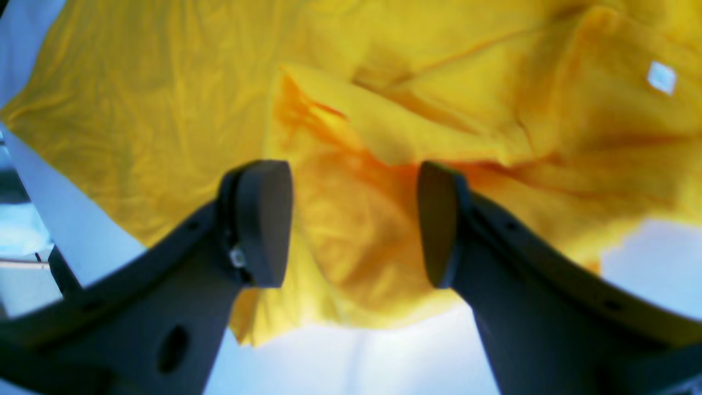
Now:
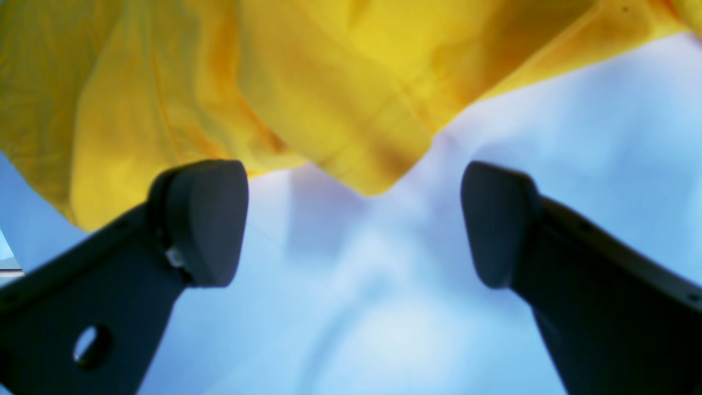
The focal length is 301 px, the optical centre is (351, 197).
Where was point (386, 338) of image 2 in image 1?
[385, 360]
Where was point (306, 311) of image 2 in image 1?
[323, 333]
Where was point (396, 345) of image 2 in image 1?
[392, 366]
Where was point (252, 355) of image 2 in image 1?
[274, 365]
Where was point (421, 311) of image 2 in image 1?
[413, 342]
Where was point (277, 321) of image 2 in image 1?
[298, 339]
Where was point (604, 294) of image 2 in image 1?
on the gripper
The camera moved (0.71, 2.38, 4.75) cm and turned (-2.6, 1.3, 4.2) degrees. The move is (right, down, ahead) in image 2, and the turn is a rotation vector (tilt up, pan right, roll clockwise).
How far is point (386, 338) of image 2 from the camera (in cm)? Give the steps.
In image 1: (385, 360)
Lens distortion: small
Corrected for the turn = (385, 360) rotated by (2.6, -1.3, -4.2) degrees = (388, 340)
Parallax in x = 388 - 386 = 2 px, too small to triangulate
Estimated depth ~ 15.7 cm
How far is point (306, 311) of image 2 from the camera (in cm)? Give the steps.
In image 1: (323, 333)
Lens distortion: small
Corrected for the turn = (323, 333) rotated by (2.6, -1.3, -4.2) degrees = (326, 319)
Parallax in x = 326 - 306 = 20 px
Pixels from centre = 326 - 351 = -25 px
Depth = (focal length * move right - pixels from centre * move ahead) / parallax = (301 * 0.71 - (-25) * 4.75) / 20 = (213.71 - (-118.75)) / 20 = 332.46 / 20 = 16.6 cm
